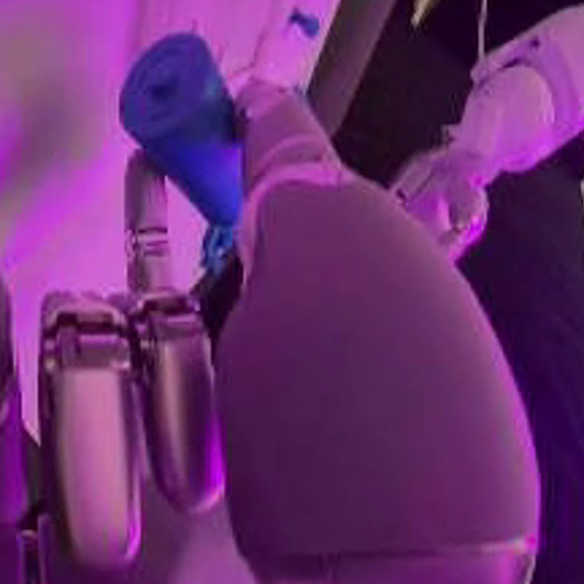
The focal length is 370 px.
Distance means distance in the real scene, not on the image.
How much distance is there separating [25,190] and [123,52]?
0.061 meters

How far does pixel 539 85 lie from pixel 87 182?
440mm

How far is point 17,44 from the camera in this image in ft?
0.263

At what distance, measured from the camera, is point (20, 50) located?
0.270ft

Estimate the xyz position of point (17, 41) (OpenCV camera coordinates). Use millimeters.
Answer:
(-83, -62, 80)

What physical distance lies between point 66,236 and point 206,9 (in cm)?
11.2

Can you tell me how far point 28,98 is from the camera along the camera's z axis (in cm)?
9.6

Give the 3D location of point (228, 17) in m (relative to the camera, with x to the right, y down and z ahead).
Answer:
(-0.028, -0.108, 0.156)

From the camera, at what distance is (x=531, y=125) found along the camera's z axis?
1.106 ft

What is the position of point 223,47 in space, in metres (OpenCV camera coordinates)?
(-0.033, -0.101, 0.168)

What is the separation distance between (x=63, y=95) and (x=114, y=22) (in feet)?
0.101

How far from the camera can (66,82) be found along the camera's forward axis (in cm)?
10.7

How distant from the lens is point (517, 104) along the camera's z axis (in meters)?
0.340

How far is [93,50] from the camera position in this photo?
0.363 ft

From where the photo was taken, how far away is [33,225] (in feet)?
0.428

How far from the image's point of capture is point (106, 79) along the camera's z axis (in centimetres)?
12.5
